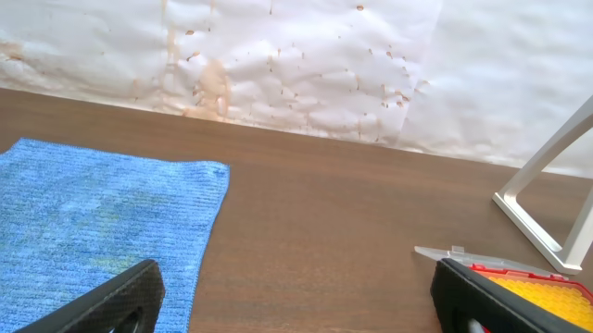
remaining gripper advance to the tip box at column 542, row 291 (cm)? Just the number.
13.9

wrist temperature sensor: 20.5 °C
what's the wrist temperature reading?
20.5 °C

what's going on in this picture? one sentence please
a gripper's two dark fingers reach over a brown tabletop with a blue cloth on the left, a red and yellow container and part of a white stand on the right, and a stained white sheet behind.

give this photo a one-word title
workbench

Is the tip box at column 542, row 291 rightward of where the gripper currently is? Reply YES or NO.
YES

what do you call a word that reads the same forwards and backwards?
a palindrome

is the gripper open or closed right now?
it's open

